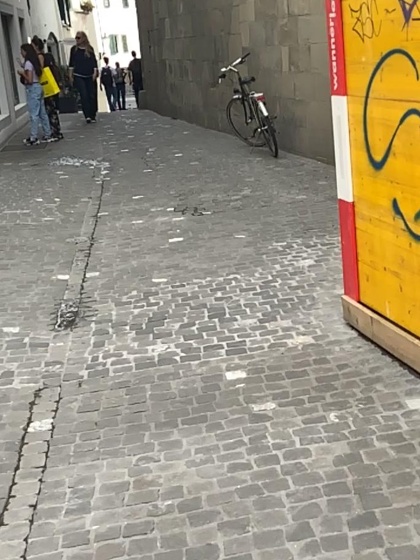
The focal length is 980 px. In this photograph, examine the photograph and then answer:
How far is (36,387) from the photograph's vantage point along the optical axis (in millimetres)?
4487

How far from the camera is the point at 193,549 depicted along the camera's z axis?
117 inches

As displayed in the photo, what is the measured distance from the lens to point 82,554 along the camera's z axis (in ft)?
9.92

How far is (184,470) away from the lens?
11.5 ft

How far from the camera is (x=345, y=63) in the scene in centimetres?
440
